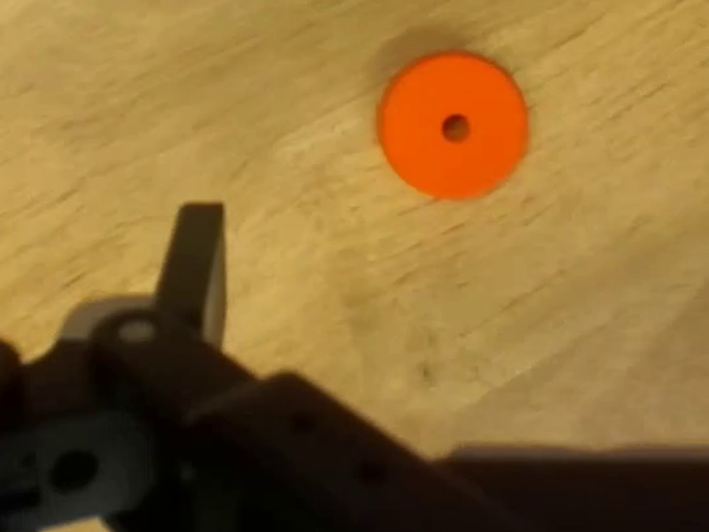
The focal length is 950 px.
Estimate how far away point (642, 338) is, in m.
0.256
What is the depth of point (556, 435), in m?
0.260
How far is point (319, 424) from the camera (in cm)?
9.1
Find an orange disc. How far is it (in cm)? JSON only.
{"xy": [454, 107], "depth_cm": 23.6}
